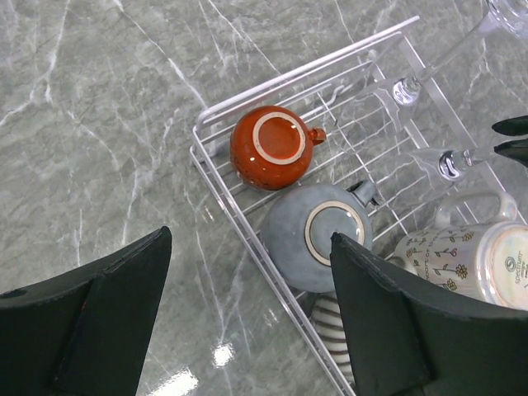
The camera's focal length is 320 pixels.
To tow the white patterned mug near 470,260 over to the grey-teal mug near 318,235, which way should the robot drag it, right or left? Left
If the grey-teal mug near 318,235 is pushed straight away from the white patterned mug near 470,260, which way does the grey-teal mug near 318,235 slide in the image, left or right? Left
